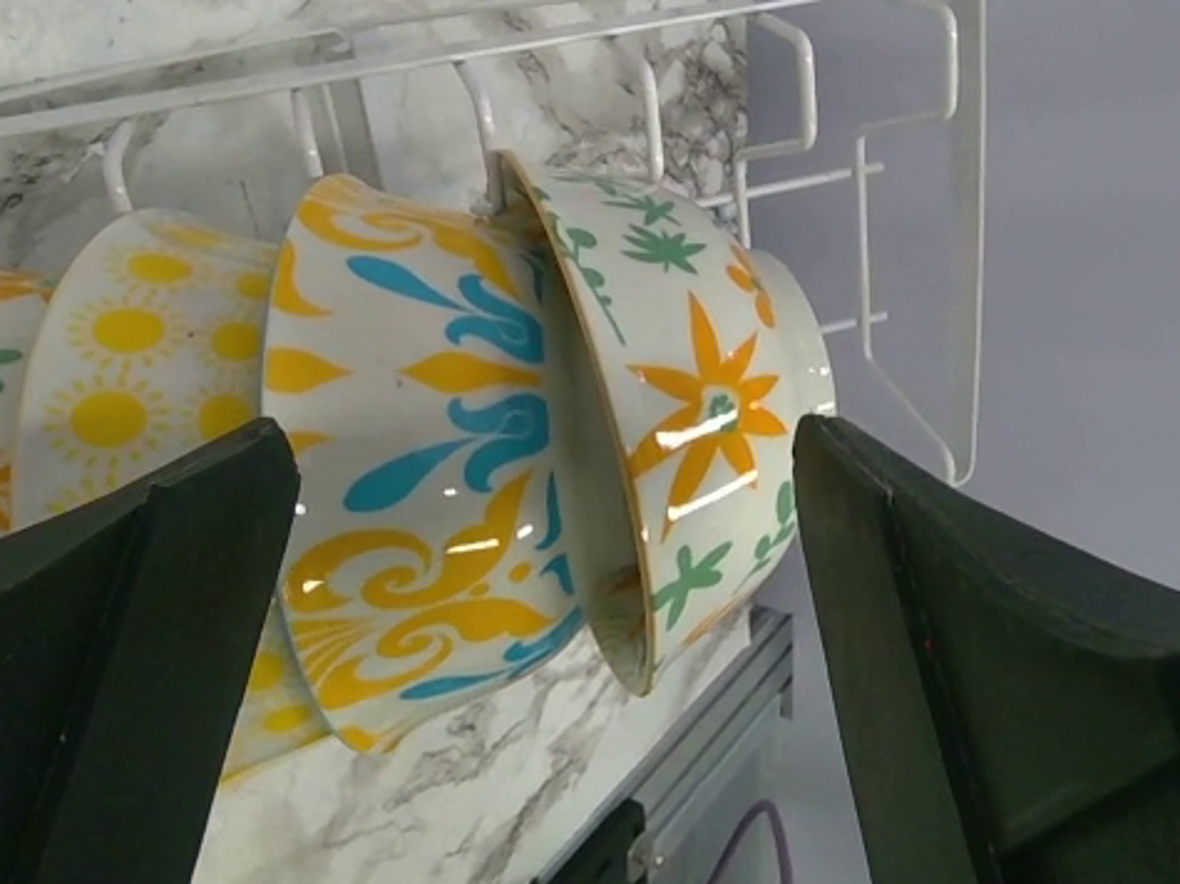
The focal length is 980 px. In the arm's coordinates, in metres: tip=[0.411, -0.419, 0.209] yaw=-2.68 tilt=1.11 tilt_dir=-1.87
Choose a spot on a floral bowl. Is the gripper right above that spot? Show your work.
Floral bowl: pixel (426, 587)
Spot straight below the gripper: (462, 420)
Gap right in the image ≈ -0.008 m
Gap up in the image ≈ -0.026 m
Image right, in the arm's axes = (cos(yaw), sin(yaw)) = (cos(-2.68), sin(-2.68)) = (-0.895, -0.445)
Image up, in the arm's axes = (-sin(yaw), cos(yaw)) = (0.445, -0.895)
Move = gap right * image right + gap up * image up = -0.008 * (-0.895, -0.445) + (-0.026) * (0.445, -0.895) = (-0.004, 0.027) m
Goal = tip + move = (0.411, -0.419) + (-0.004, 0.027) = (0.407, -0.392) m
Distance to move = sqrt((-0.004)^2 + 0.027^2) = 0.027 m
Lined up (within 0.02 m)? 0.027 >= 0.02, so no
